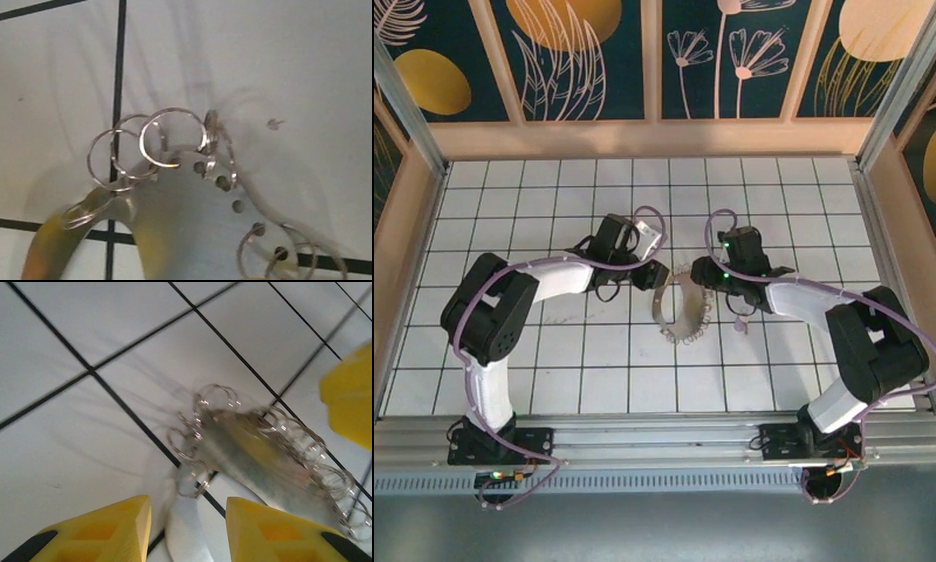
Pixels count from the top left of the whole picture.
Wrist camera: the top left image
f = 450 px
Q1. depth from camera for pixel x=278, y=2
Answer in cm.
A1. Around 15 cm

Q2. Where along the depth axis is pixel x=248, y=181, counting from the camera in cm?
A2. Around 15 cm

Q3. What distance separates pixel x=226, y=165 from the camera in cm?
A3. Around 15 cm

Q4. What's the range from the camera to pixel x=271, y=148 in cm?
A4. Around 15 cm

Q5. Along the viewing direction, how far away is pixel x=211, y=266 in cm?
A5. Around 15 cm

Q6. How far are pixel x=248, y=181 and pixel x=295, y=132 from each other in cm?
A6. Around 2 cm

